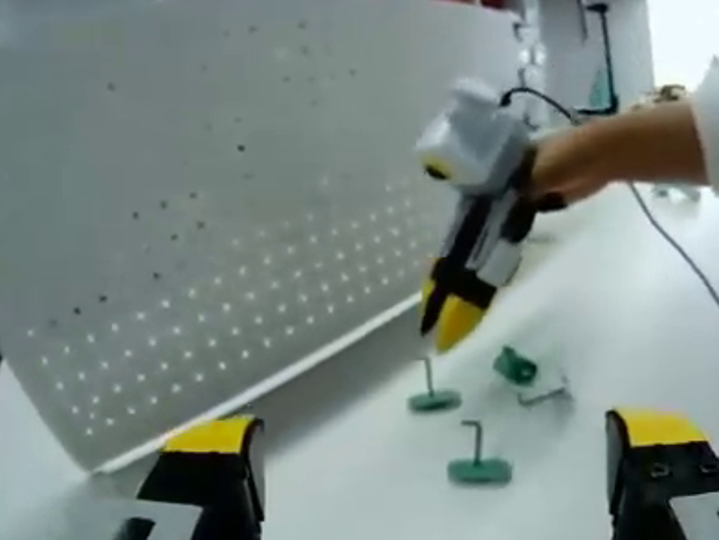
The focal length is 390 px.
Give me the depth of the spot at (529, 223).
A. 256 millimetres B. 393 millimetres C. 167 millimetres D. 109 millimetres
A
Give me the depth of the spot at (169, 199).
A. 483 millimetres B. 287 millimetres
B
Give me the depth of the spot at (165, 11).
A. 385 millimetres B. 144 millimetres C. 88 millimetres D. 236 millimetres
D
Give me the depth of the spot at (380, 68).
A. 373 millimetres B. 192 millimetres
A
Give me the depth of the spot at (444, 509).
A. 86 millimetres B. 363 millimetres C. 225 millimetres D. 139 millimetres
C
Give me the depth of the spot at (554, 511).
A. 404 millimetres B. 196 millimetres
B
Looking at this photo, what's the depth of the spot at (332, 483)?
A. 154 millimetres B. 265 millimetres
B
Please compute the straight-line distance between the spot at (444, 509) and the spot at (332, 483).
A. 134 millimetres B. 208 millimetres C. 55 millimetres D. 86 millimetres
D
